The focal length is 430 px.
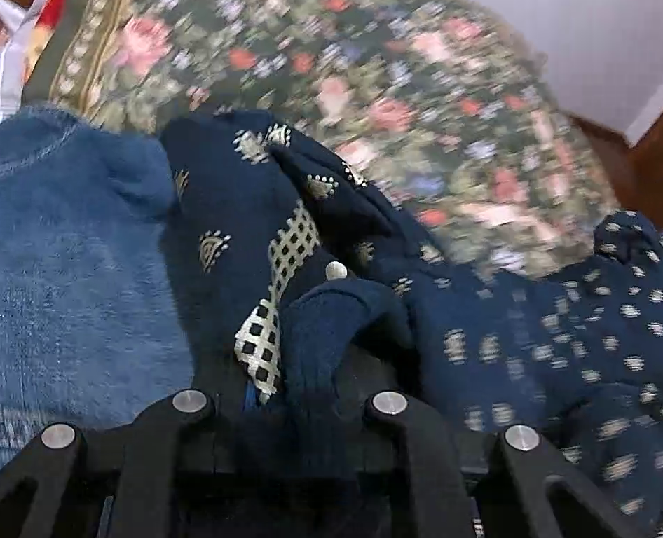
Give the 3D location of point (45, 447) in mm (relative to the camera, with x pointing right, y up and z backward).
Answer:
(-50, -35, -61)

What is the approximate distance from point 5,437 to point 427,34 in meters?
0.563

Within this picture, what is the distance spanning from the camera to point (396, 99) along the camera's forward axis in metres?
0.423

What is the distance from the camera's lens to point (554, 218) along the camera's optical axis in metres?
0.430

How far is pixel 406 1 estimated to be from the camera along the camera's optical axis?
0.503 metres

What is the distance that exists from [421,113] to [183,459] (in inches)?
16.32

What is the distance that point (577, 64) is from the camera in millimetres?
1449

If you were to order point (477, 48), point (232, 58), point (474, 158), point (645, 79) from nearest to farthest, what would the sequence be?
point (232, 58) < point (474, 158) < point (477, 48) < point (645, 79)

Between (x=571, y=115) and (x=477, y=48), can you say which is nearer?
(x=477, y=48)

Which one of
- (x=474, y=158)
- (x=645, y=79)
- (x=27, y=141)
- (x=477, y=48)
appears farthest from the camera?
(x=645, y=79)

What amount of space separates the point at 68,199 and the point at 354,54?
1.173 ft

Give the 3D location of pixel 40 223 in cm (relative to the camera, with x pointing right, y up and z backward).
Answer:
(-12.3, 1.6, -15.2)

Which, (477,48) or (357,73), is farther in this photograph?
(477,48)

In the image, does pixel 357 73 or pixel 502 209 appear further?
pixel 357 73

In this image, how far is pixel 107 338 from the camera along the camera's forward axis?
0.478 feet

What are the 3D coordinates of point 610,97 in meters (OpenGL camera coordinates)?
(1.364, 0.754, -1.630)

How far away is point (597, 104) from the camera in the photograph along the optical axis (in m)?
1.661

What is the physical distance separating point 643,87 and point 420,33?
1882 mm

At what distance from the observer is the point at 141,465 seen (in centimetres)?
6.3

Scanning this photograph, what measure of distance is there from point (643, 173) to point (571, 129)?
5.803ft

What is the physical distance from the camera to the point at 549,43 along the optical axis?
4.413ft

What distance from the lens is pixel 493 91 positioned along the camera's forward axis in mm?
443

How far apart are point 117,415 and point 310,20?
41.4 centimetres
